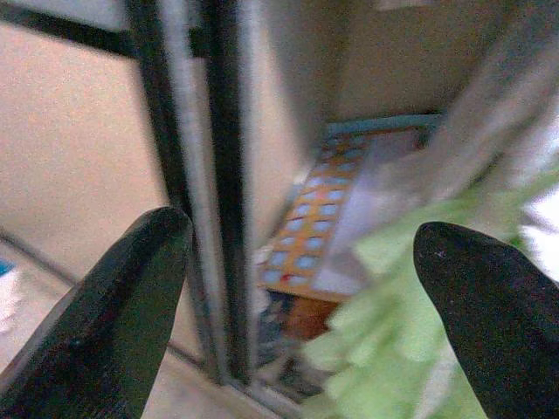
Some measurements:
In camera coordinates, point (250, 257) has a depth of 0.459 metres.
The estimated distance from point (15, 240) to point (10, 259) is 0.088 metres.
Of point (15, 240) and point (473, 318), the camera is farther from point (15, 240).
Point (179, 235) has a depth from the camera of 0.091 metres.
